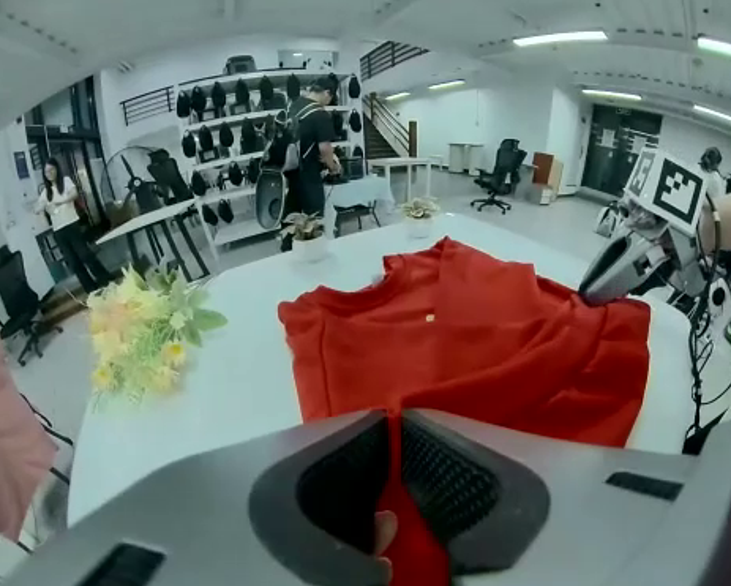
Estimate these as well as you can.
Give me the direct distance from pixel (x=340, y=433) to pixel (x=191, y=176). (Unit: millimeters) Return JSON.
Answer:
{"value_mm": 2987}
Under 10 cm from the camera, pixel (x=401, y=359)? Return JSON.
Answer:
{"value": false}
